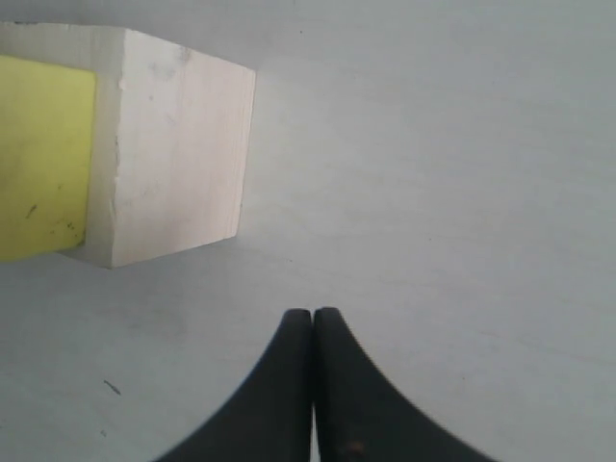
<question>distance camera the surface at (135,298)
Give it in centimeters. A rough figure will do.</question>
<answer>Roughly 27 cm.</answer>
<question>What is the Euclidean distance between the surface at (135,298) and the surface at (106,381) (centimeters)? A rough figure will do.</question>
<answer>Roughly 6 cm.</answer>
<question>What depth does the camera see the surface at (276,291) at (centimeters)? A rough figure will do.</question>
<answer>Roughly 23 cm.</answer>
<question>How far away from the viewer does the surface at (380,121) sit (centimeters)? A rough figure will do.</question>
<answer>Roughly 20 cm.</answer>
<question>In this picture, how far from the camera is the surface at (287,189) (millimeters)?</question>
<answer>Roughly 224 mm.</answer>
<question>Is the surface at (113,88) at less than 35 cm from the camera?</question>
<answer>Yes.</answer>
